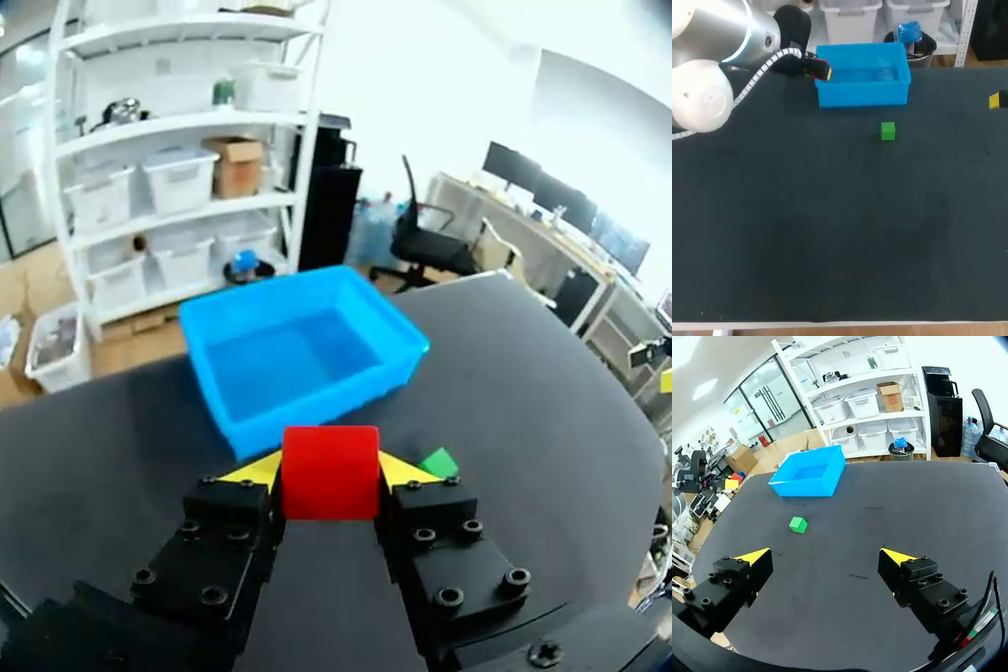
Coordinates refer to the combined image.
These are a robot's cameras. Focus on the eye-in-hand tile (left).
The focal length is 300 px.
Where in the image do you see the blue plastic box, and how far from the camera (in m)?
[297, 354], 0.360 m

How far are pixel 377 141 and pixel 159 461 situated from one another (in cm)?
225.9

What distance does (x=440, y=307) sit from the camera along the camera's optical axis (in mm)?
506

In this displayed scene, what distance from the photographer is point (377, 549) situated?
0.686 ft

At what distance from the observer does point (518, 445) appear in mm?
312

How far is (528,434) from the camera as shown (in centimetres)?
32.7

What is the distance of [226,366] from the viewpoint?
32.4cm

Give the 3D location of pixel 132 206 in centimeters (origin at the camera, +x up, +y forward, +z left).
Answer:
(56.6, 96.1, 87.3)

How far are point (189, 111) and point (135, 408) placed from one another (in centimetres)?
151.1

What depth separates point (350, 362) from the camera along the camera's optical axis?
14.48 inches

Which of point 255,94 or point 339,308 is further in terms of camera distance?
point 255,94

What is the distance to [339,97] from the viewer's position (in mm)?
1448

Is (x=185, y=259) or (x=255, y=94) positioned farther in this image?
(x=185, y=259)

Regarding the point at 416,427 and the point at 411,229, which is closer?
the point at 416,427

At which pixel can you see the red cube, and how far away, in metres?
[330,472], 0.096 metres

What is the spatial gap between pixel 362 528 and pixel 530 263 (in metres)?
3.12

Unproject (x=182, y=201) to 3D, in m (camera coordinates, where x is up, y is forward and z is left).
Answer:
(0.547, 0.981, 0.611)

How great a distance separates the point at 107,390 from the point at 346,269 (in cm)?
34.6

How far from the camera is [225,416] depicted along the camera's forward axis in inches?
8.30
